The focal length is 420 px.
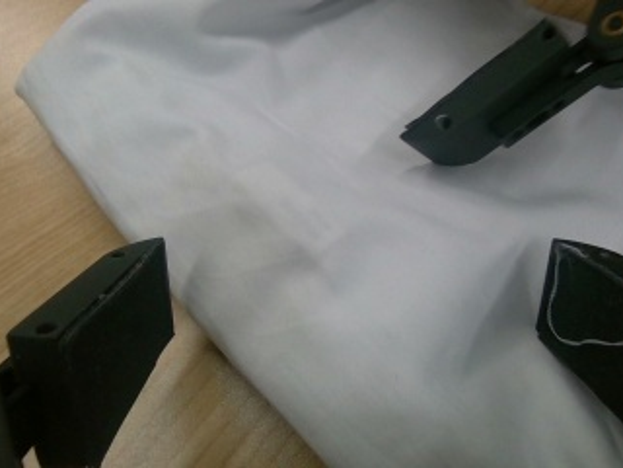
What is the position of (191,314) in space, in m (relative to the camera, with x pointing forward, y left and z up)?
(0.099, 0.028, -0.019)

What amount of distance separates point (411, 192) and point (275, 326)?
0.053 m

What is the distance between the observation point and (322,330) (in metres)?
0.090

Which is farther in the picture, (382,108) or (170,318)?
(382,108)

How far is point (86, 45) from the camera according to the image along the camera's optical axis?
0.444 ft

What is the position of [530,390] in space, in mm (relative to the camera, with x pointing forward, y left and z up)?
(85, -45, -32)

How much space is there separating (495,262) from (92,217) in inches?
4.65

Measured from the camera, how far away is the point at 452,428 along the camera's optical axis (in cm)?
8.1

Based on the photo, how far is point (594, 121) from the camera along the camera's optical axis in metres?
0.130

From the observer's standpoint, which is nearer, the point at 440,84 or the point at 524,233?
the point at 524,233

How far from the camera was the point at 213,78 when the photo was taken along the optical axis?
5.61 inches

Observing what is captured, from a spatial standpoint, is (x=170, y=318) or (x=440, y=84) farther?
(x=440, y=84)

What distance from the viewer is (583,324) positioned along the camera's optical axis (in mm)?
78

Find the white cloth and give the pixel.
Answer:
(363,242)

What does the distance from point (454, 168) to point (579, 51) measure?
0.041 metres

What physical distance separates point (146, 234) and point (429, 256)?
0.069 metres

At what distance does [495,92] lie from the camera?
96 millimetres

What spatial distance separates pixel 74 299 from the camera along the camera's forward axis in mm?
67
